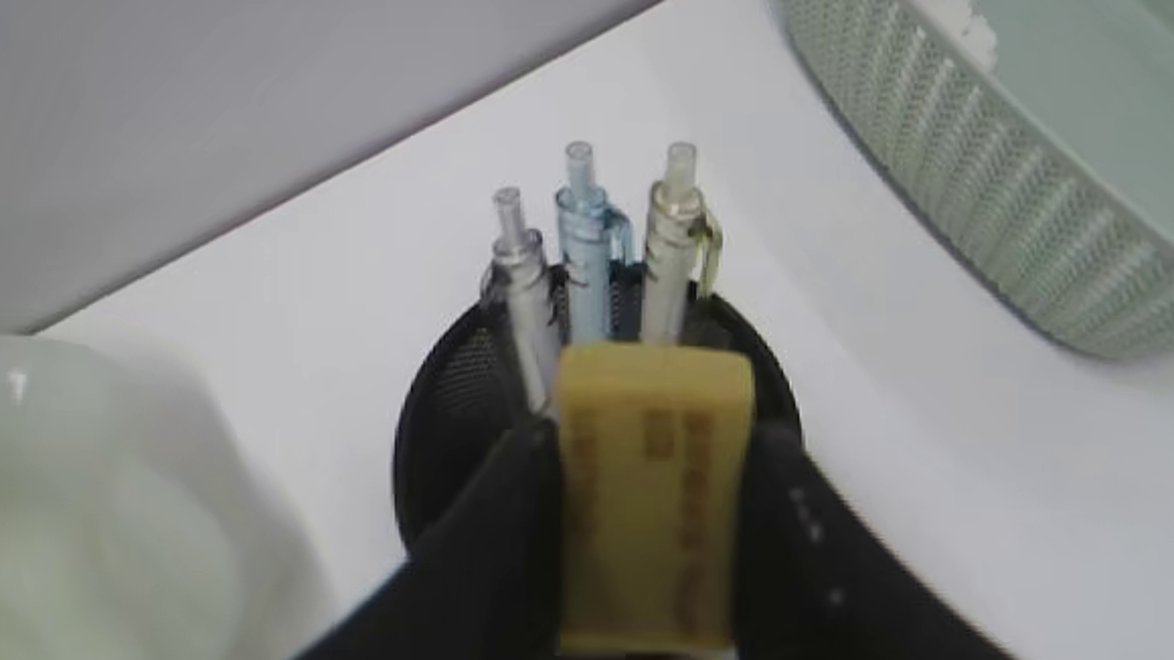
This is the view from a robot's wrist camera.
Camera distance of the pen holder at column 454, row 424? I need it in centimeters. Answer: around 21.1 cm
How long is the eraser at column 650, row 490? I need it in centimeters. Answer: around 3.5 cm
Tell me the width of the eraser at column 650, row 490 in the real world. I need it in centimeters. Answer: around 1.8 cm
